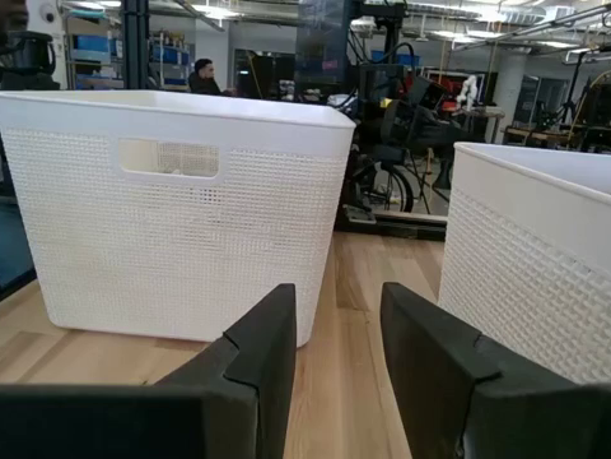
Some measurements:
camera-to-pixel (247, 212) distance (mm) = 330
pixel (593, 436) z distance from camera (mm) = 41
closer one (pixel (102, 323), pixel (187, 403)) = pixel (187, 403)
